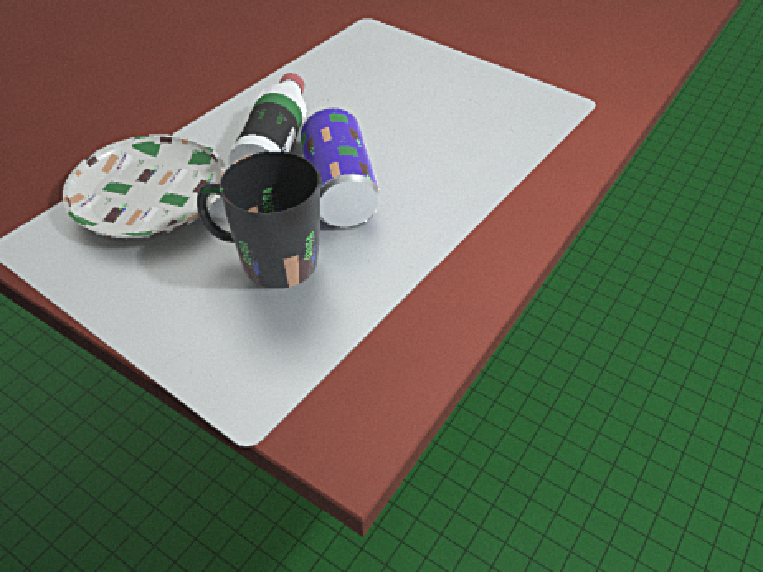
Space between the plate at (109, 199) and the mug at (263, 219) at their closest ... 0.034 metres
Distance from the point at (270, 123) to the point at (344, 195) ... 0.133 metres
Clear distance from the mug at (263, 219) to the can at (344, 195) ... 0.014 metres
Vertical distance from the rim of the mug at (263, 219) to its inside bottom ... 0.095 metres
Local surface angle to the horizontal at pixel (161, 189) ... 0 degrees
